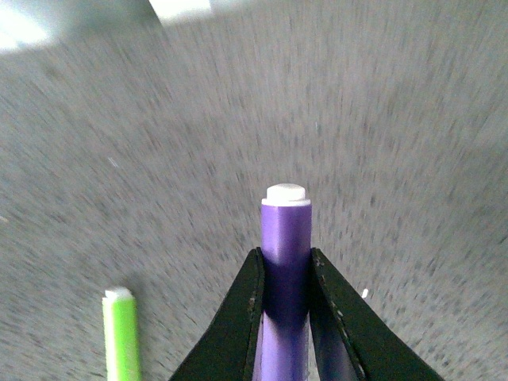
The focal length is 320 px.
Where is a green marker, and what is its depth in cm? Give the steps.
Location: (119, 303)
Opposite edges: (105, 335), (136, 333)
Size in the image = √((136 - 105)² + (335 - 333)²) = 31 px
True size ≈ 1.6 cm
Distance = focal length · true size / size in the image = 320 · 1.6 / 31 = 16.5 cm
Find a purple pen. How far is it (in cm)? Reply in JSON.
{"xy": [286, 210], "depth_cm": 8.9}
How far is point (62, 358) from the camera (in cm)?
17.6
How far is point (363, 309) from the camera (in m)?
0.07
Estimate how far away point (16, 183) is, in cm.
20.3
